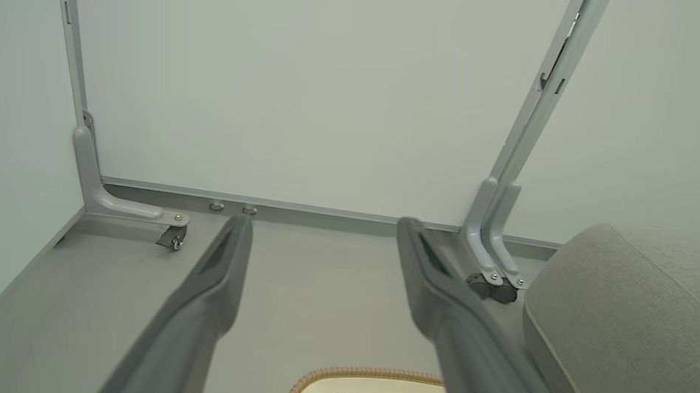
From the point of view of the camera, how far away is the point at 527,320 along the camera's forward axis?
72.0cm

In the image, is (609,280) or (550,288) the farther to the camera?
(550,288)

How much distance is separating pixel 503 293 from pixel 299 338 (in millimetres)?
506

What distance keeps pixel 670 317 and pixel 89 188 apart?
96.7cm

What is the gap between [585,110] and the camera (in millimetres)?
889

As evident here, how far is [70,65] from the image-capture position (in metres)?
0.579

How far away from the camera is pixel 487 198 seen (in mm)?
963

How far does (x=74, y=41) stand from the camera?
2.051ft

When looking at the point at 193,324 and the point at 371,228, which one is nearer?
the point at 193,324

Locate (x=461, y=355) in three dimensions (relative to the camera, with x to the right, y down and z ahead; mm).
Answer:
(21, 30, 70)

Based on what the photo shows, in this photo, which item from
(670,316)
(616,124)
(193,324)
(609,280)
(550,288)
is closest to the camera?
(193,324)

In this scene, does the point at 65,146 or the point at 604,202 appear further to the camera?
the point at 604,202

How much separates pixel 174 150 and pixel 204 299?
32.26 inches

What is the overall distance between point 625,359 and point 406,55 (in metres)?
0.634

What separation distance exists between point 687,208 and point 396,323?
929mm

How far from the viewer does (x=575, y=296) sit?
61.7 cm

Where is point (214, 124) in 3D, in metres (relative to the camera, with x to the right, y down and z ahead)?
(-0.300, -0.160, 0.781)

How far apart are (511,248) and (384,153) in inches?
19.28

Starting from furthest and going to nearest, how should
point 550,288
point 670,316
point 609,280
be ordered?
point 550,288 > point 609,280 > point 670,316

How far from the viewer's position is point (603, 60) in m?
0.836

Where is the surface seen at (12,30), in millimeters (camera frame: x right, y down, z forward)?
(-450, -224, 431)

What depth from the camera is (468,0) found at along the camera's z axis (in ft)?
2.421

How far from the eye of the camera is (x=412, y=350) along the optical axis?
0.706m
